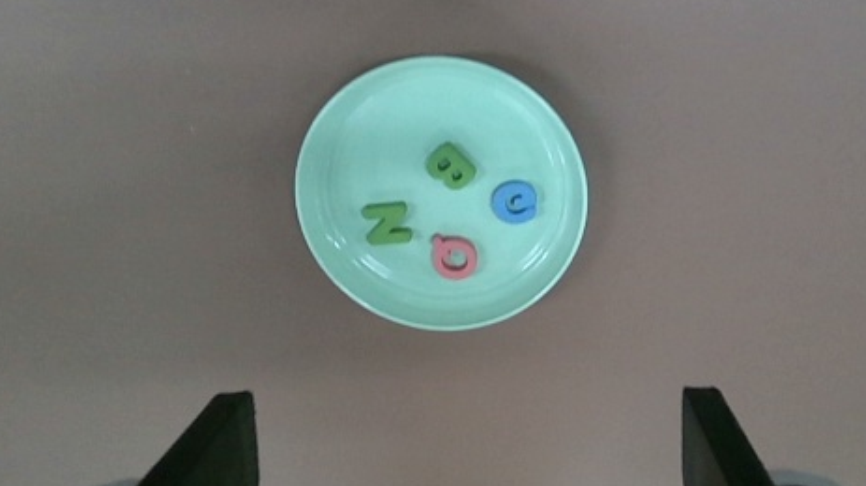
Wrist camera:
end effector lateral offset to the mint green plate seen at [382, 187]: Left by 8 cm.
the mint green plate seen at [382, 187] approach-axis distance ahead of gripper: 35 cm.
